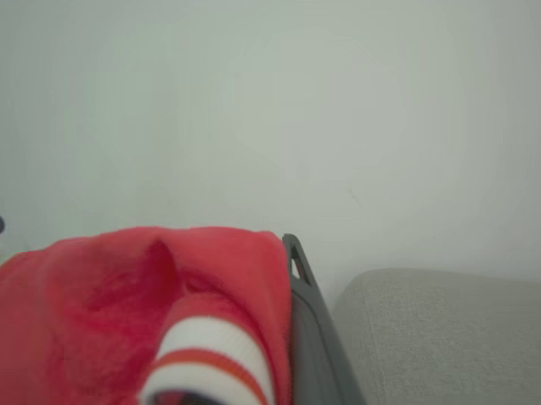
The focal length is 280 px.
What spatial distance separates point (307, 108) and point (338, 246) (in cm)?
30.9

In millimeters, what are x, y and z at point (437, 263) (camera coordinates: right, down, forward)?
(376, 138, 592)

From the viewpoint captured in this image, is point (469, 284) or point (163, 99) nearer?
point (469, 284)

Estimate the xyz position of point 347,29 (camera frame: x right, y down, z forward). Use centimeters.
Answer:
(13.7, -30.9, 49.9)

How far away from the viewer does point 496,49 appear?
463 millimetres

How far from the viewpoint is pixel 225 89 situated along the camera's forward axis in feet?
1.871

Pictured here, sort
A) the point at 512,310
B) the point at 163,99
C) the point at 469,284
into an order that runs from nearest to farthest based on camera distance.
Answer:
the point at 512,310
the point at 469,284
the point at 163,99

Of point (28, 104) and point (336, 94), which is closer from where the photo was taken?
point (336, 94)

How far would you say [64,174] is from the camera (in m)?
0.702

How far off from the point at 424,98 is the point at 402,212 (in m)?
0.226

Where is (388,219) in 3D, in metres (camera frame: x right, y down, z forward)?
(0.256, 0.037, 0.585)

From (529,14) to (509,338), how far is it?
1.722ft

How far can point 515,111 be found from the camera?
0.481m

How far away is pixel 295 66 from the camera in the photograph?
1.752 feet

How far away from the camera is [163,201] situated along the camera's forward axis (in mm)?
674

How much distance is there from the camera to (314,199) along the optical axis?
1.980 ft

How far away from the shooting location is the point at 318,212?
0.610 meters

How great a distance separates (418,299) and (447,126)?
1.114 ft

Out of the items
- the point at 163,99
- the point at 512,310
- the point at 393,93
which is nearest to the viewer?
the point at 512,310

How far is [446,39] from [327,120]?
0.242m

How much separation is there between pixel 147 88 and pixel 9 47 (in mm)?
357

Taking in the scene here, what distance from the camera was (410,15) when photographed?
47.5 centimetres

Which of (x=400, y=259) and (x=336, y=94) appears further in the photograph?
(x=400, y=259)
